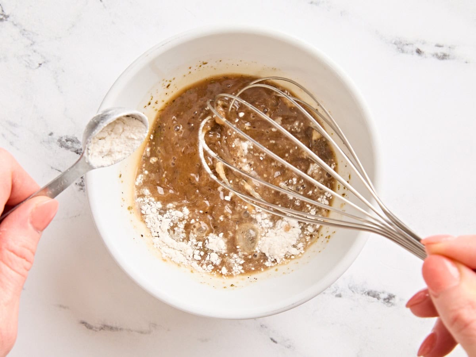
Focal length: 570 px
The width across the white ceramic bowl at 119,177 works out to 0.17 m.
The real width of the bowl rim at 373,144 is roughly 0.16 m.
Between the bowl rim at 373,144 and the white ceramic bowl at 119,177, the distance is 0.15 m.
